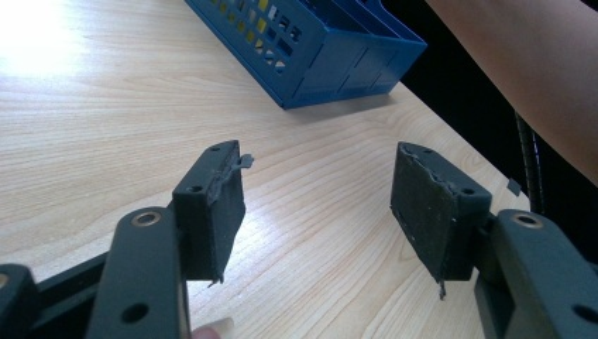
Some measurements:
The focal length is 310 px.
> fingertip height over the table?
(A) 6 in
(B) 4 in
(B) 4 in
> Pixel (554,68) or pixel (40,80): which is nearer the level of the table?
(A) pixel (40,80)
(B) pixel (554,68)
(A) pixel (40,80)
